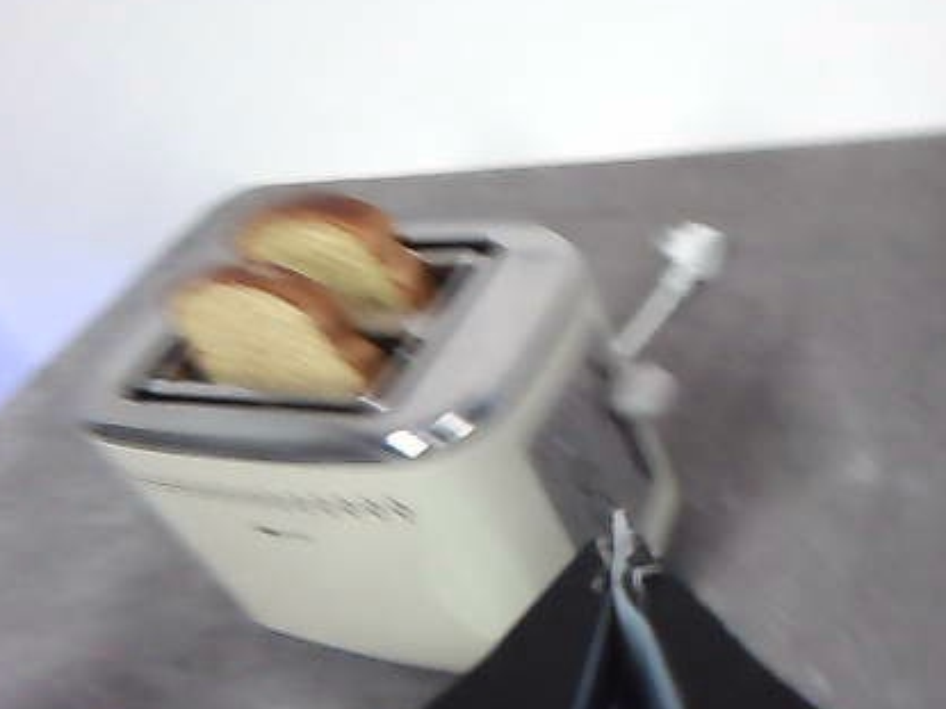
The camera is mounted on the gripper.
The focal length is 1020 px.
The side-to-side move that centers the gripper on the bread seen at <267, 329> is 155 millimeters left.
Right now, the toaster is 329 millimeters from the gripper tips.
The fingertips would come level with the bread seen at <267, 329> after a forward move of 327 millimeters.
